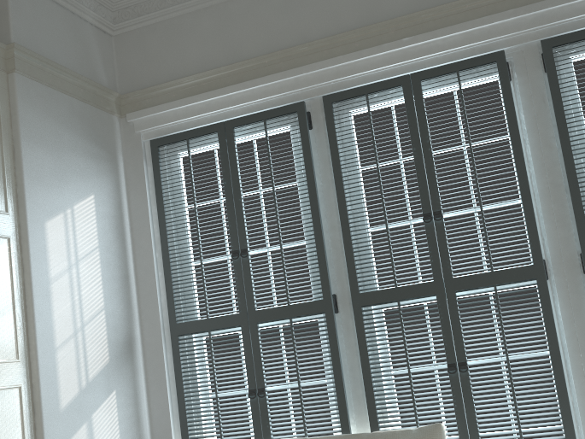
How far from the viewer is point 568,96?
10.8 ft

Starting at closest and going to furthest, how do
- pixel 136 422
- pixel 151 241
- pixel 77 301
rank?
pixel 77 301
pixel 136 422
pixel 151 241

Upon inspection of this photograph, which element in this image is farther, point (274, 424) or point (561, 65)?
point (274, 424)

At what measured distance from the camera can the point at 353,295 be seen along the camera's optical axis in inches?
136

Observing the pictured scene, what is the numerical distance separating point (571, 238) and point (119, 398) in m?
2.18

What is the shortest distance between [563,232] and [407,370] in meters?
0.92

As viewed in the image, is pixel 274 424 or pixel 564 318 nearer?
pixel 564 318

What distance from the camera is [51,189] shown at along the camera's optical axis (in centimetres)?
342

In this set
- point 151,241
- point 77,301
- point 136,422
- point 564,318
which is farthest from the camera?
point 151,241

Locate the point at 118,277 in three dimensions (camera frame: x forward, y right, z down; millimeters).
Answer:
(3765, -861, 286)

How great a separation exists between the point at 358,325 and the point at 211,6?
182 centimetres

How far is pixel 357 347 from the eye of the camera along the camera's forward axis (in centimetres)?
348

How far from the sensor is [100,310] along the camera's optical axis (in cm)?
357

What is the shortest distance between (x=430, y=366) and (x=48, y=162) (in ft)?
6.40

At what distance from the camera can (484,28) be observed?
341 centimetres

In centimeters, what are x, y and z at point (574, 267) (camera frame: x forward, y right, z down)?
(318, 120, 20)

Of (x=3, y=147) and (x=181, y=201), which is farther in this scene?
(x=181, y=201)

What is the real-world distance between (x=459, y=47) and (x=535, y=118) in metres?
0.48

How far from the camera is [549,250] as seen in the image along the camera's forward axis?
323 cm

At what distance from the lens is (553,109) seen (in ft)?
10.6

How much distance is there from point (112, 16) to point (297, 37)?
1084 millimetres

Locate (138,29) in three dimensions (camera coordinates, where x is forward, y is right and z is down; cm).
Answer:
(411, -82, -102)

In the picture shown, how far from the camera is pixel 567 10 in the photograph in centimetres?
329
